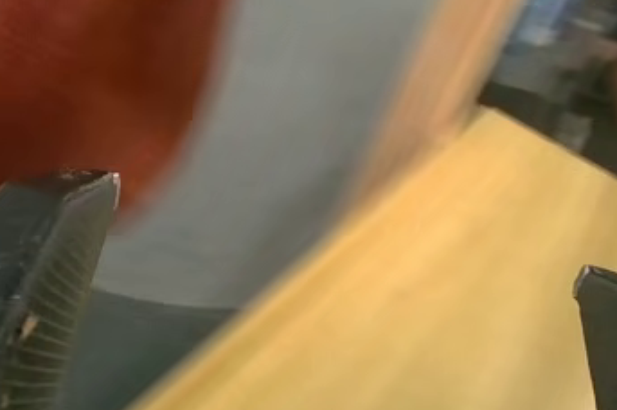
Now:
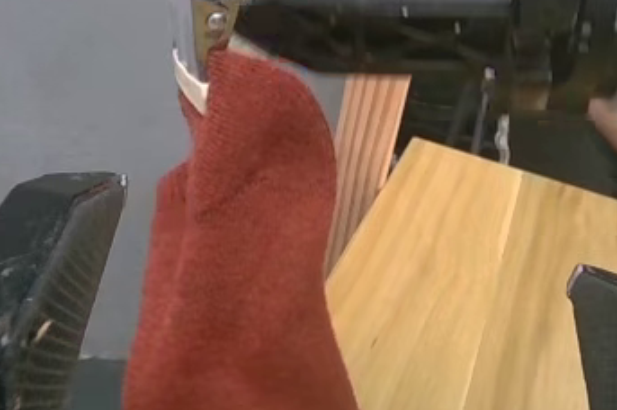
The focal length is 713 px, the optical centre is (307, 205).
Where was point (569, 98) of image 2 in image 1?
moved
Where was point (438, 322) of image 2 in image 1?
[479, 295]
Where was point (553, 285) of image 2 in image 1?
hidden
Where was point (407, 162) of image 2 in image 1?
[479, 128]
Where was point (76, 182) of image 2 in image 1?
on the gripper
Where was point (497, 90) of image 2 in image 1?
moved
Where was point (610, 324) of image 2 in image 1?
on the gripper
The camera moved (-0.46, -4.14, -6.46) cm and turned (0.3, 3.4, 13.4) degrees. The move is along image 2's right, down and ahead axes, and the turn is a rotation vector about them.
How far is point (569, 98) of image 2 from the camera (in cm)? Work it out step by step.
In image 1: it moved, so can't triangulate
Estimated depth ≈ 18.0 cm
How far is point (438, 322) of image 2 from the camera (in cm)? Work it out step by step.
In image 1: (479, 295)
Lens distortion: small
With the camera's turn undone = (479, 295) rotated by (-0.3, -3.4, -13.4) degrees = (452, 261)
Disparity in y = 261 - 322 = -61 px
Pixels from centre = 261 - 205 = 56 px
Depth = (focal length * move down - pixels from centre * move ahead) / disparity = (713 * (-4.14) - 56 * (-6.46)) / (-61) = (-2951.82 - (-361.76)) / (-61) = -2590.06 / (-61) = 42.5 cm
